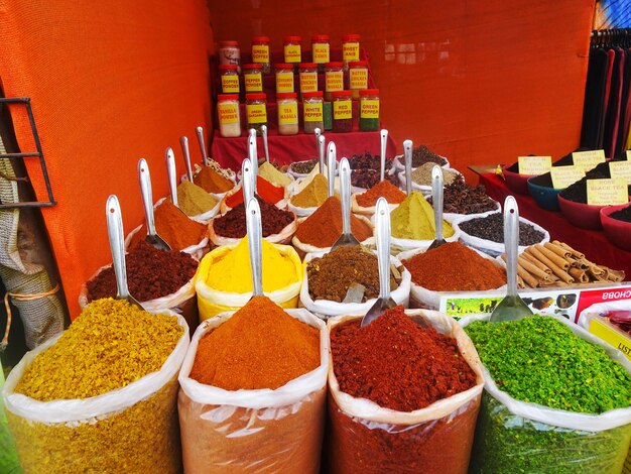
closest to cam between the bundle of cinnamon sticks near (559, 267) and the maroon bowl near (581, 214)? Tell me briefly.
The bundle of cinnamon sticks is closer to the camera.
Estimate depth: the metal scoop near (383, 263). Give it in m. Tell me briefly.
1.18 m, roughly.
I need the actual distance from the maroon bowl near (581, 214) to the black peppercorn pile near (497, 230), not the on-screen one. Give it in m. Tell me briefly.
~0.29 m
